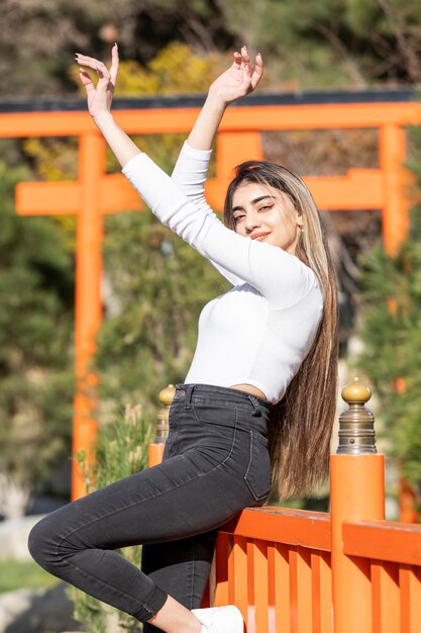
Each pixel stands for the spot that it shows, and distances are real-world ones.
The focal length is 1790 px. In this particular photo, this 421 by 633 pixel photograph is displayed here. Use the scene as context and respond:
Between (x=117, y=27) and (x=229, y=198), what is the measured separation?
23578 mm

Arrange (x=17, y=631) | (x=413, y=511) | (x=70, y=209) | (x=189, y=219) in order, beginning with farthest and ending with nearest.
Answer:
(x=70, y=209) > (x=413, y=511) > (x=17, y=631) > (x=189, y=219)

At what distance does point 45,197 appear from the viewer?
14624 millimetres

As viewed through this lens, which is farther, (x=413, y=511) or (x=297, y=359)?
(x=413, y=511)

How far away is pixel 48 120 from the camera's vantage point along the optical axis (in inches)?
557

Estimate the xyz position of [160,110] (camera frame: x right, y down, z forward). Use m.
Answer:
(-0.39, -1.59, 13.84)

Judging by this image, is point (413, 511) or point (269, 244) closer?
point (269, 244)

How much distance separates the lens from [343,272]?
2172 centimetres

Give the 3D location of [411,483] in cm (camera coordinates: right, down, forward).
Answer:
(129, 108, 1152)

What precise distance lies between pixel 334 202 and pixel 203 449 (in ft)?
32.0

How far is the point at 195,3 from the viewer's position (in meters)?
26.2

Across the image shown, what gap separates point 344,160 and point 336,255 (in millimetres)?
1610

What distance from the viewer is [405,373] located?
11.6 metres

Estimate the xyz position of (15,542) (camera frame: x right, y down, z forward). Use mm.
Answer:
(-1677, 1942, 15397)

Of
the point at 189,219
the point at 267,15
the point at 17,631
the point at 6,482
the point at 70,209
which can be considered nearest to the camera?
the point at 189,219

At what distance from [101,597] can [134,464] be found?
2344 millimetres

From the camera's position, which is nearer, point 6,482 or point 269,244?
point 269,244

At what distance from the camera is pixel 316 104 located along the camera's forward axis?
13486 mm

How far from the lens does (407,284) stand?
39.2 feet

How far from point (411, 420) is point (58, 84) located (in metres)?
18.1

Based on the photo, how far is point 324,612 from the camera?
156 inches

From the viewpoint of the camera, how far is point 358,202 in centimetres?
1361

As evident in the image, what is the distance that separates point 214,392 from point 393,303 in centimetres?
810
